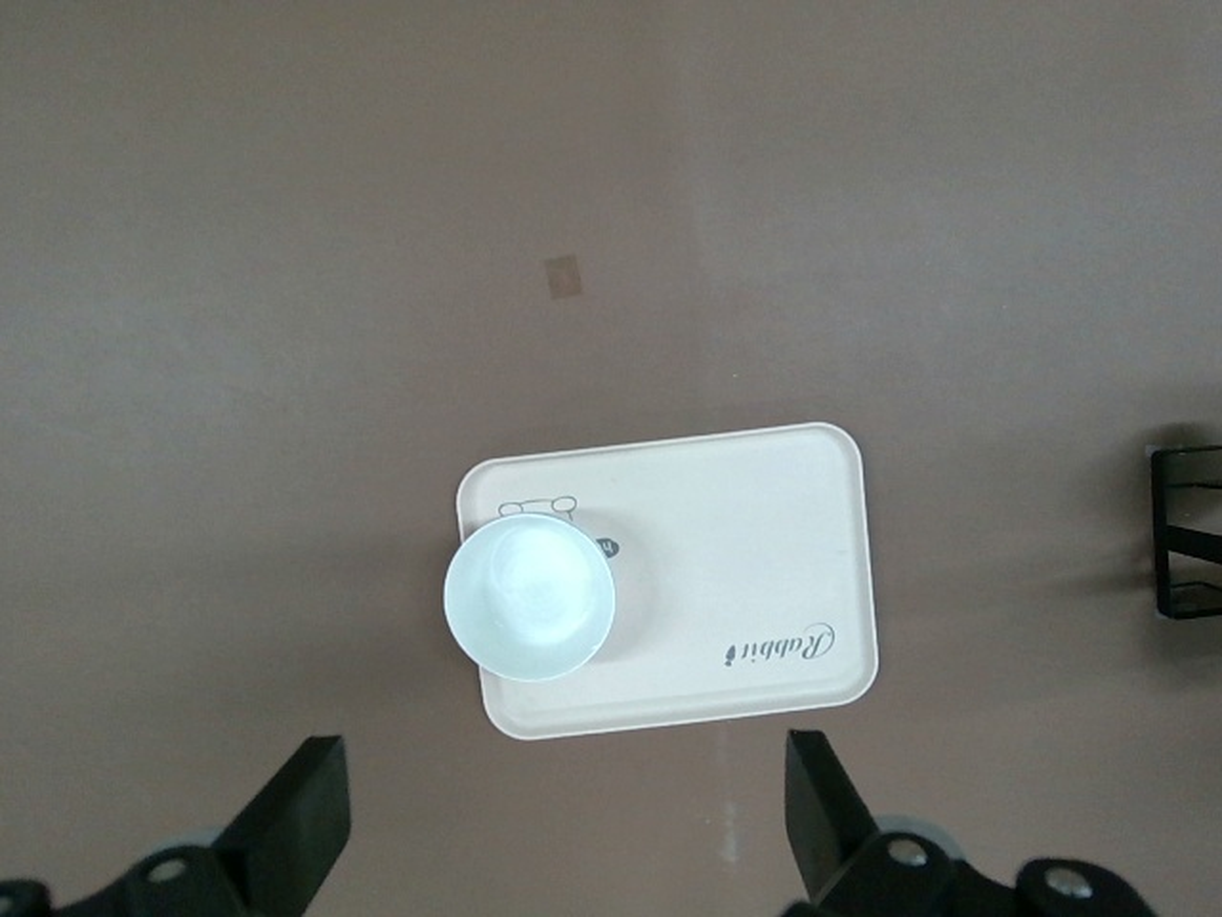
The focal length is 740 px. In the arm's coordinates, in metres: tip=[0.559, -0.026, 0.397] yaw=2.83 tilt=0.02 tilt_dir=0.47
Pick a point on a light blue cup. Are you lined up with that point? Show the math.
Light blue cup: pixel (527, 581)
Going straight down, the gripper lands at: (613, 493)
Gap right in the image: about -0.065 m
Gap up in the image: about -0.063 m
Image right, in the arm's axes = (cos(yaw), sin(yaw)) = (cos(2.83), sin(2.83)) = (-0.952, 0.307)
Image up, in the arm's axes = (-sin(yaw), cos(yaw)) = (-0.307, -0.952)
Move = gap right * image right + gap up * image up = -0.065 * (-0.952, 0.307) + (-0.063) * (-0.307, -0.952) = (0.081, 0.040) m
Target = tip + move = (0.559, -0.026) + (0.081, 0.040) = (0.640, 0.014) m
Length of the move = sqrt(0.081^2 + 0.040^2) = 0.090 m
Lined up (within 0.02 m)? 0.090 >= 0.02, so no
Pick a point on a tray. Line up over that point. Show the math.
Tray: pixel (732, 533)
Going straight down, the gripper lands at: (613, 493)
Gap right in the image: about 0.090 m
Gap up in the image: about -0.032 m
Image right, in the arm's axes = (cos(yaw), sin(yaw)) = (cos(2.83), sin(2.83)) = (-0.952, 0.307)
Image up, in the arm's axes = (-sin(yaw), cos(yaw)) = (-0.307, -0.952)
Move = gap right * image right + gap up * image up = 0.090 * (-0.952, 0.307) + (-0.032) * (-0.307, -0.952) = (-0.076, 0.058) m
Target = tip + move = (0.559, -0.026) + (-0.076, 0.058) = (0.483, 0.032) m
Length of the move = sqrt((-0.076)^2 + 0.058^2) = 0.096 m
Lined up before moving (within 0.02 m)? 0.096 >= 0.02, so no
